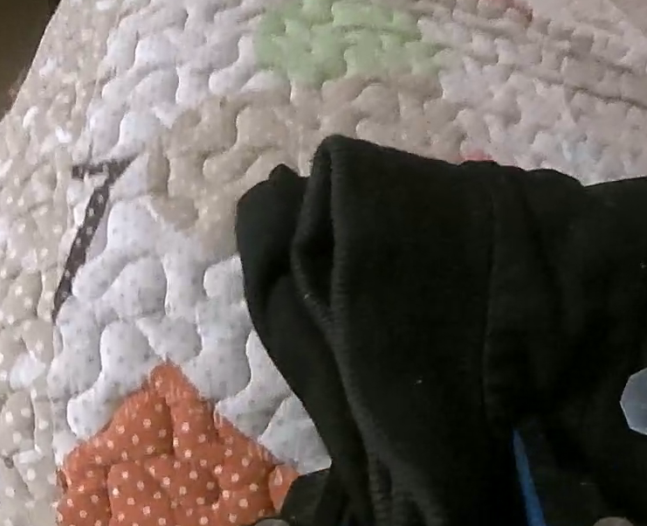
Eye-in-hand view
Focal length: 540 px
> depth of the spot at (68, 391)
approx. 14.9 cm
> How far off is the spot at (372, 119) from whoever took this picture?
approx. 21.7 cm
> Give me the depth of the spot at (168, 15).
approx. 22.7 cm
